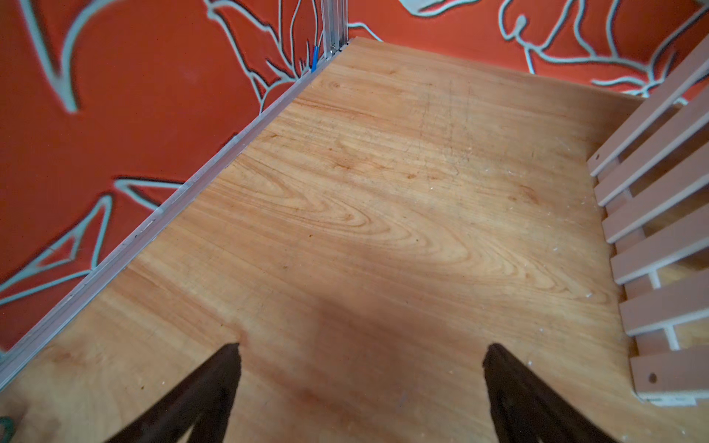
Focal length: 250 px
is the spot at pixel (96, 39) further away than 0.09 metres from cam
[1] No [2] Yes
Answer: [2] Yes
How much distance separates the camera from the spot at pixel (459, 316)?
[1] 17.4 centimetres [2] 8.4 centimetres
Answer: [1] 17.4 centimetres
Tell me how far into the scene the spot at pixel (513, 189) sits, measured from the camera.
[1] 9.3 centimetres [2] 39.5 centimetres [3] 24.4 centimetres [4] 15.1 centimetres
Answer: [3] 24.4 centimetres
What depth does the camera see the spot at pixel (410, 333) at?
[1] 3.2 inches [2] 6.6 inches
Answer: [2] 6.6 inches
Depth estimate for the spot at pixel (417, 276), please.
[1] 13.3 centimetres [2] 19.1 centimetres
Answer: [2] 19.1 centimetres
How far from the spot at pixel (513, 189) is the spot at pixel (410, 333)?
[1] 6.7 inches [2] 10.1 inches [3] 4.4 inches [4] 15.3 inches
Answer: [1] 6.7 inches
